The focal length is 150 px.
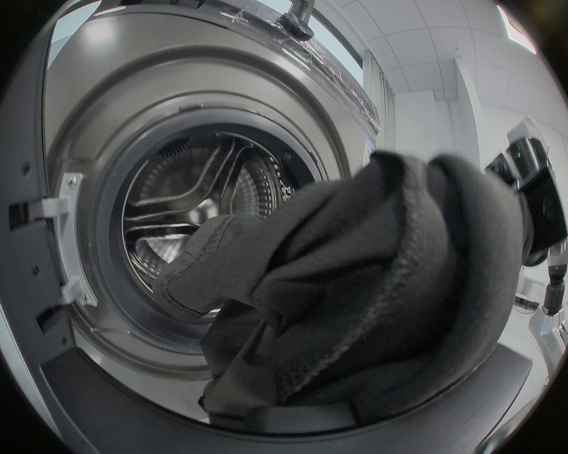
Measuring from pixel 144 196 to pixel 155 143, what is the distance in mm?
313

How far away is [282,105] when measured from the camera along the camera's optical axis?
0.167 metres

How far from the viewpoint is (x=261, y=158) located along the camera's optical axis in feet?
1.600

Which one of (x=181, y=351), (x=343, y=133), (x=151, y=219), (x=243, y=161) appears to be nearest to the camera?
(x=181, y=351)

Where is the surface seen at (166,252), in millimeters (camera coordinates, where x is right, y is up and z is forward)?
(-320, -72, 353)

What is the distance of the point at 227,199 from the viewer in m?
0.426

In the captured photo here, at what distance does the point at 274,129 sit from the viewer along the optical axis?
6.42 inches

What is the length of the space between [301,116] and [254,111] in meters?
0.076

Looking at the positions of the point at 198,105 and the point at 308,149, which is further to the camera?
the point at 308,149

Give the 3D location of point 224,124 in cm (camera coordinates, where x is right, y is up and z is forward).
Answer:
(-6.1, 10.4, 13.4)

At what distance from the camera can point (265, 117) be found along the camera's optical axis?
15.3 centimetres

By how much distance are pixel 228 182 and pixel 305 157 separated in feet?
0.963

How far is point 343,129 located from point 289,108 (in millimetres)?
114

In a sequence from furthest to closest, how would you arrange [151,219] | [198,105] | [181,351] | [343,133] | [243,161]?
1. [243,161]
2. [151,219]
3. [343,133]
4. [181,351]
5. [198,105]

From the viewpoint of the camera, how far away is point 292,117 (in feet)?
0.589

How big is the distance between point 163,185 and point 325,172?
0.384m

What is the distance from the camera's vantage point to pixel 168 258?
35.8cm

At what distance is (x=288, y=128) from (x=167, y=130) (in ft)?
0.458

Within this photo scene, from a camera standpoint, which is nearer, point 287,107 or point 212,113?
point 212,113

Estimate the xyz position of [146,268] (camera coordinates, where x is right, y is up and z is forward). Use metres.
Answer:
(-0.347, -0.109, 0.302)

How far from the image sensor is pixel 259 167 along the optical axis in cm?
50.5

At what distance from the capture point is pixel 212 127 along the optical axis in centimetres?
13.2

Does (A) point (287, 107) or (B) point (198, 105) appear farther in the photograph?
(A) point (287, 107)
